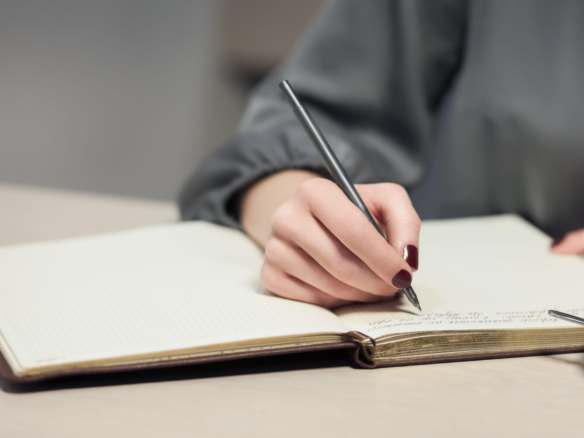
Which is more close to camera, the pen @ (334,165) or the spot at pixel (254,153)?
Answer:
The pen @ (334,165).
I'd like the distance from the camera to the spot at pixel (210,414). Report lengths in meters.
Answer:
~0.36 meters.
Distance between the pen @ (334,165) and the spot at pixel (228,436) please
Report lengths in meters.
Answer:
~0.16 meters.
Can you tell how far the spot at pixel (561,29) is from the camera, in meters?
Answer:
~0.68 meters.
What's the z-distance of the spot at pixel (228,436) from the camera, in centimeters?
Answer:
~34 centimeters.
